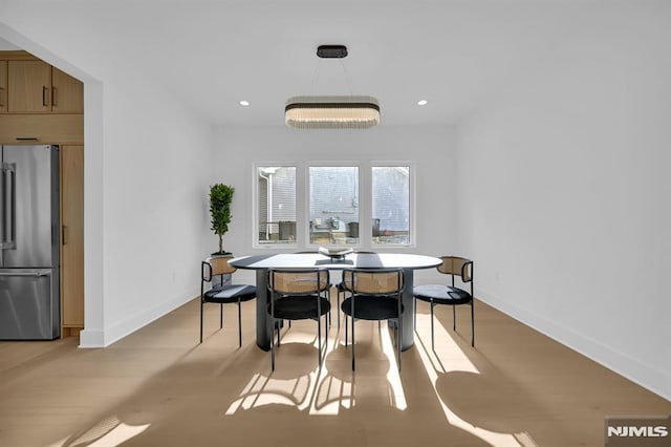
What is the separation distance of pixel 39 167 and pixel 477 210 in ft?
17.6

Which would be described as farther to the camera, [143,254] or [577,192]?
[143,254]

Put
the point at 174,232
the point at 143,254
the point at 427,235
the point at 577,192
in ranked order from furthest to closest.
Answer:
the point at 427,235 → the point at 174,232 → the point at 143,254 → the point at 577,192

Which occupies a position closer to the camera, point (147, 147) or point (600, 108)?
point (600, 108)

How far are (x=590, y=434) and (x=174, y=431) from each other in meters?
2.41

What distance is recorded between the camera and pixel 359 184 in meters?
5.49

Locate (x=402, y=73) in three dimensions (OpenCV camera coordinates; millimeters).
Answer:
(767, -1721, 3494)

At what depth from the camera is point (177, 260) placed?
14.1 feet

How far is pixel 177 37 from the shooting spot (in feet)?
9.20

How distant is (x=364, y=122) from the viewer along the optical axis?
291 cm

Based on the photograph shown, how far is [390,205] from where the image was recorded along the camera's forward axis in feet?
18.1

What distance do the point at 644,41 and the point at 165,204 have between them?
16.3ft

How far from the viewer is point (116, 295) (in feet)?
10.2

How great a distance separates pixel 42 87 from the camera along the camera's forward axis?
3061 millimetres

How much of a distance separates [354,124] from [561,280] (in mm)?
2562

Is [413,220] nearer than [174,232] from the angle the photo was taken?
No

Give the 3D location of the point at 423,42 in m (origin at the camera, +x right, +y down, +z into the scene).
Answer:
(0.83, -1.71, 2.88)

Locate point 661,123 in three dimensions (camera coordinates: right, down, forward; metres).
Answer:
(2.29, -0.71, 2.14)

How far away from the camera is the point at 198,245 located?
494cm

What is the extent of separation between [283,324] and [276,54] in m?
2.95

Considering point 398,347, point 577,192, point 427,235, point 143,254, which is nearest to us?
point 398,347

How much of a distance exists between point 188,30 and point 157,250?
2499mm

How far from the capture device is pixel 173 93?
4.10 meters
